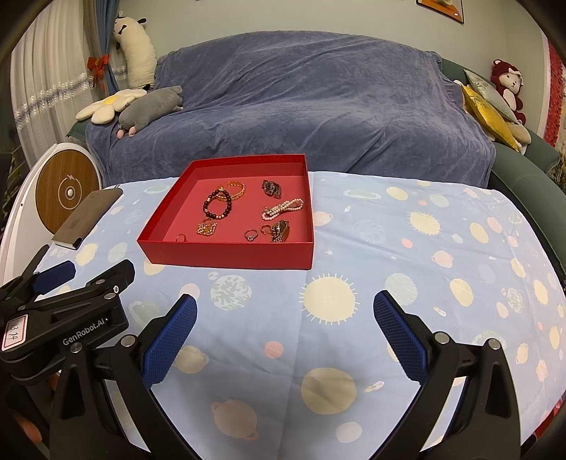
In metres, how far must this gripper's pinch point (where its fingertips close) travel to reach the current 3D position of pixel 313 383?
0.122

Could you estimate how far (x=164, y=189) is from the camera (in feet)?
1.452

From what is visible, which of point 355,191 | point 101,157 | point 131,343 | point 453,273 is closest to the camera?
point 131,343

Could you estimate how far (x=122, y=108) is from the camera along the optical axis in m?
0.831

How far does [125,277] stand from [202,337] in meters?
0.127

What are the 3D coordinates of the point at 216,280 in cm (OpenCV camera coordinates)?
(-8.5, 6.5, 26.6)

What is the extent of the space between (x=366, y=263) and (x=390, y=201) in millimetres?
167

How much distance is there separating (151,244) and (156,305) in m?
0.081

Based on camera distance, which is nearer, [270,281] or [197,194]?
[270,281]

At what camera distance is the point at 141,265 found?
0.936ft

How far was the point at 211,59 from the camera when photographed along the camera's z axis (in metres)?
1.067

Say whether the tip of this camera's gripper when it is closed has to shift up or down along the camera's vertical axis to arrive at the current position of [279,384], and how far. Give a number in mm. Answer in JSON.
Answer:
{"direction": "down", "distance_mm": 112}

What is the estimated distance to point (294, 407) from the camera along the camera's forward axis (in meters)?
0.154

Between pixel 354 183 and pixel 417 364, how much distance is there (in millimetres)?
400

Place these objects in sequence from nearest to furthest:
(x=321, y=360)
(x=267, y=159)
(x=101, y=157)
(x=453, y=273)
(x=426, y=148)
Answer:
(x=321, y=360), (x=453, y=273), (x=267, y=159), (x=426, y=148), (x=101, y=157)

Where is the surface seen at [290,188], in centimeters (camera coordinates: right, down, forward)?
(1.4, -8.0, 41.1)

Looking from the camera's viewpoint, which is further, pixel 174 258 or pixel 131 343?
pixel 174 258

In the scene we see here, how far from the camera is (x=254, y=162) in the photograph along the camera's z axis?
427 mm

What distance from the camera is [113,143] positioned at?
0.873 metres

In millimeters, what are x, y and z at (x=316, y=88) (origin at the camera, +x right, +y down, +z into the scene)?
(178, -755, 981)

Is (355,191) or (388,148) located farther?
(388,148)

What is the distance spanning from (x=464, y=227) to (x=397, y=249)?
183mm

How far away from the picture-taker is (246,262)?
0.266 metres

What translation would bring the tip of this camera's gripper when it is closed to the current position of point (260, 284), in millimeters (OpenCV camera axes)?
(-29, 30, 133)

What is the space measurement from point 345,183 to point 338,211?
0.090 meters

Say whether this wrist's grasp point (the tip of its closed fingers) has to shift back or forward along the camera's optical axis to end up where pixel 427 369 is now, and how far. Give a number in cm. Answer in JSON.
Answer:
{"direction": "back", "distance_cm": 8.2}

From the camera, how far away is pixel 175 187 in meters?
0.361
